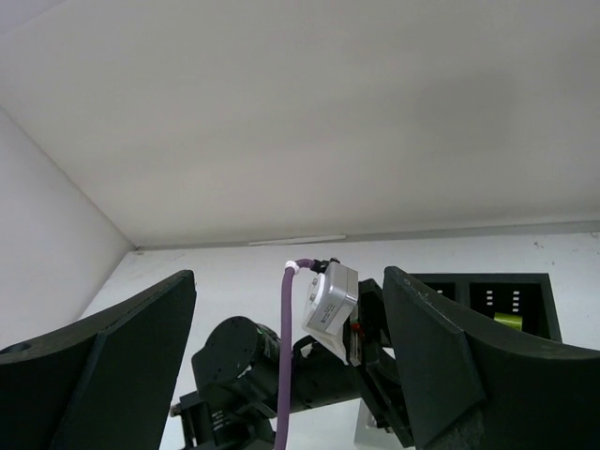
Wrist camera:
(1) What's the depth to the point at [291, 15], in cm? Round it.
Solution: The camera is 50 centimeters from the point at [291, 15].
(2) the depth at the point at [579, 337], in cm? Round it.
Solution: 48 centimeters.
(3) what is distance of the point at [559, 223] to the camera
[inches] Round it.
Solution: The point at [559, 223] sits about 25 inches away.
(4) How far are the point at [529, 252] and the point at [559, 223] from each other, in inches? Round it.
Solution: They're about 3 inches apart.
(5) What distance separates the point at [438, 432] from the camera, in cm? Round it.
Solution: I'd say 9 centimeters.
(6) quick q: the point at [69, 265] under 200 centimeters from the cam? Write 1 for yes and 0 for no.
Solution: 1
